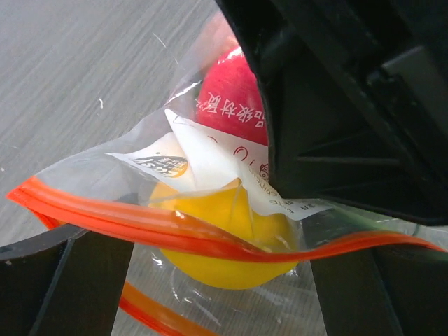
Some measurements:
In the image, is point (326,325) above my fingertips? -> No.
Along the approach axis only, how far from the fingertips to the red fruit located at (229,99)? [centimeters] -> Roughly 3.4 centimeters.
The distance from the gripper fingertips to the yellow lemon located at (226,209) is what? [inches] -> Roughly 1.5 inches.
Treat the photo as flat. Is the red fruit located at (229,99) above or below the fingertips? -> Above.
